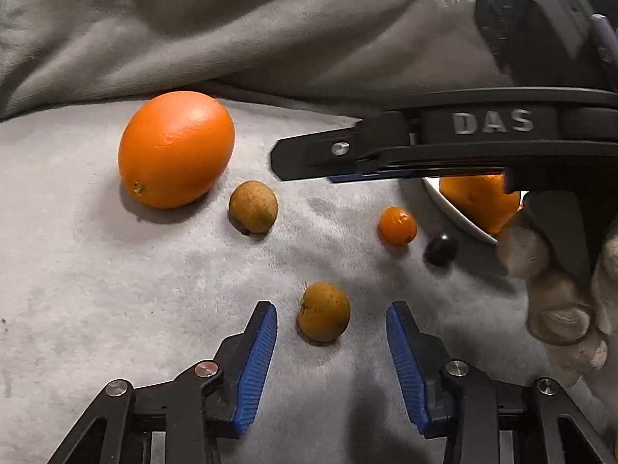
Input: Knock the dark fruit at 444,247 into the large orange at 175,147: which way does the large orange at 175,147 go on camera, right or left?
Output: Left.
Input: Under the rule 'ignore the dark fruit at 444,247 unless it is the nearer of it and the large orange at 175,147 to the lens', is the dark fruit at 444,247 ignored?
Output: Yes.
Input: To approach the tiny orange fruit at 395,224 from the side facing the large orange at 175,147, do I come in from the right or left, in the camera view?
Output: Left.
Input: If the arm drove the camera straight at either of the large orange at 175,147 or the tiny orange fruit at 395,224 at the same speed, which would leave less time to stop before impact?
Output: The large orange.
